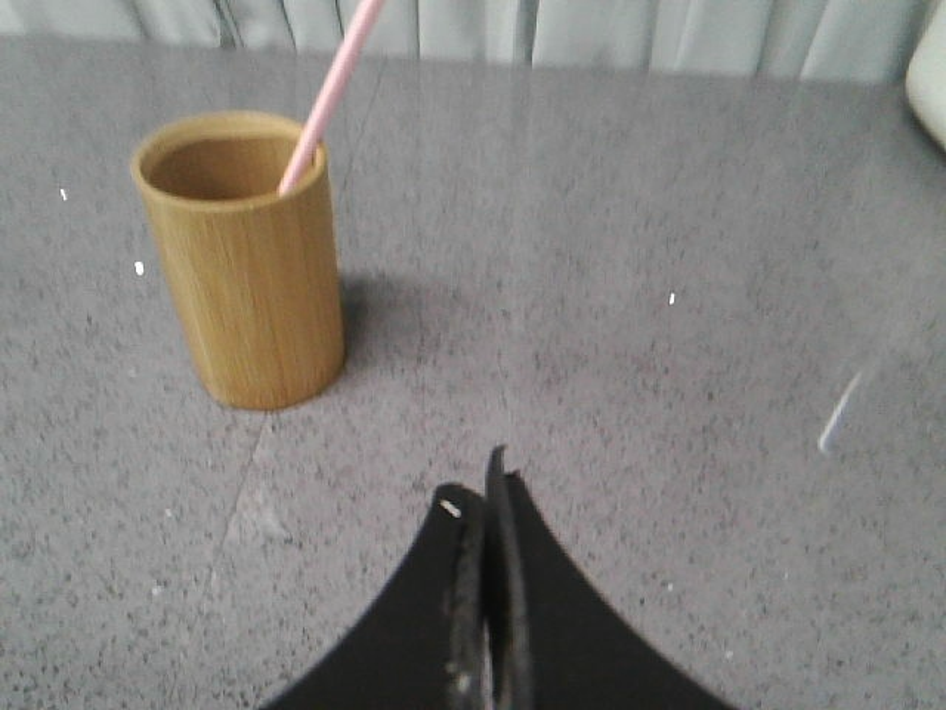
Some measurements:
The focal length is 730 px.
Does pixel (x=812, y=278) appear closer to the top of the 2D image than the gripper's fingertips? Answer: yes
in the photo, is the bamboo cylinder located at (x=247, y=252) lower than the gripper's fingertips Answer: no
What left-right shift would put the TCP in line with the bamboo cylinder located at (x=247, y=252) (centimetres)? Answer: left 9.8 cm
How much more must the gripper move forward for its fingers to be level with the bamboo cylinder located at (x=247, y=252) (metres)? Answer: roughly 0.202 m
